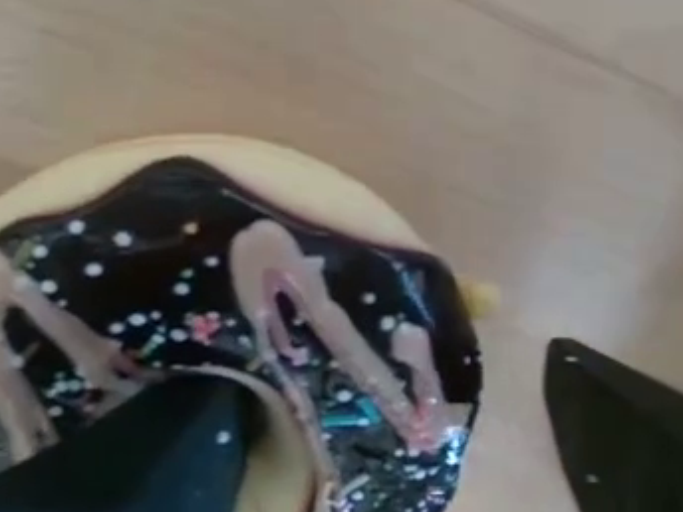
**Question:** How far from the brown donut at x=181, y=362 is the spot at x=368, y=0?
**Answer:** 5.5 centimetres

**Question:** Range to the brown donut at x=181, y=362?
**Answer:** 8.0 centimetres

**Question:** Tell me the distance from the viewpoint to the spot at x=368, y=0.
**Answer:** 8.9 centimetres

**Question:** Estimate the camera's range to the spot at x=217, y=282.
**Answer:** 7.8 centimetres

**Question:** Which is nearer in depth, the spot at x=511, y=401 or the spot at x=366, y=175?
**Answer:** the spot at x=366, y=175

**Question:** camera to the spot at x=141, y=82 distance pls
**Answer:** 9.0 centimetres

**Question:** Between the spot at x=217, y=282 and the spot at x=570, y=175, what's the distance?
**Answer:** 6.3 centimetres

